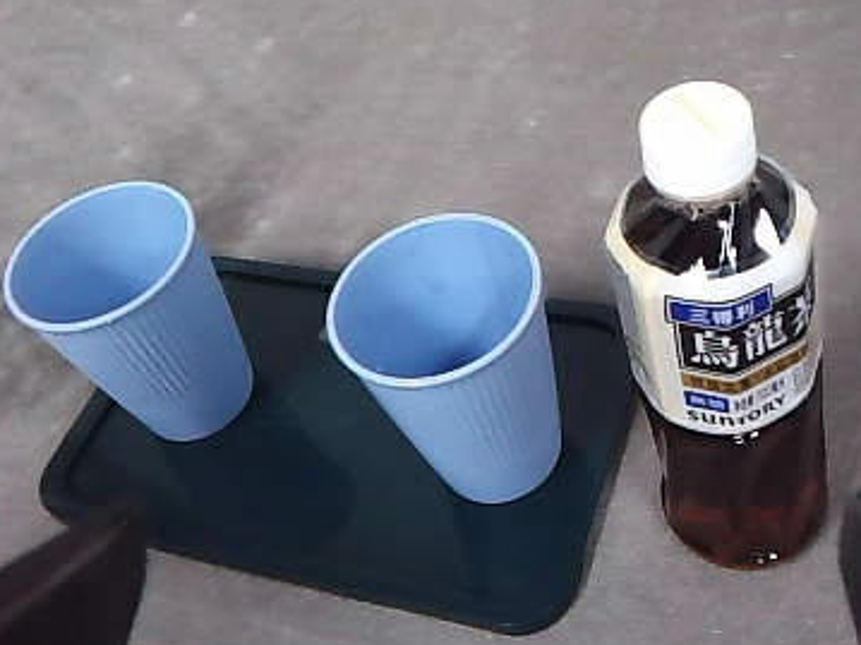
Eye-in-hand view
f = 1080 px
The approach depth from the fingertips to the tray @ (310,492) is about 31.0 cm.
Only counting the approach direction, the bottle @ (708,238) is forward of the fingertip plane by 17.9 cm.
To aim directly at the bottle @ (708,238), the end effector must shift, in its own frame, down.
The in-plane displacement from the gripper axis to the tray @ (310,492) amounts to 8.1 cm to the left and 19.4 cm down.
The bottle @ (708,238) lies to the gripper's right.
